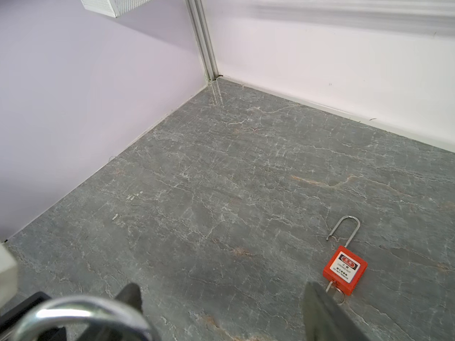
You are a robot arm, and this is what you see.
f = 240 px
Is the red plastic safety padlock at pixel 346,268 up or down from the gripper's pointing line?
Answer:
To aim directly at the red plastic safety padlock at pixel 346,268, the end effector must shift, in its own frame, down.
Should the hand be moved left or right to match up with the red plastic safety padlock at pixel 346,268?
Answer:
Aligning the TCP with the red plastic safety padlock at pixel 346,268 requires a shift to the right.
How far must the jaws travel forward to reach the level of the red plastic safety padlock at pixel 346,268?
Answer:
The along-axis distance from the fingertips to the red plastic safety padlock at pixel 346,268 works out to 165 mm.
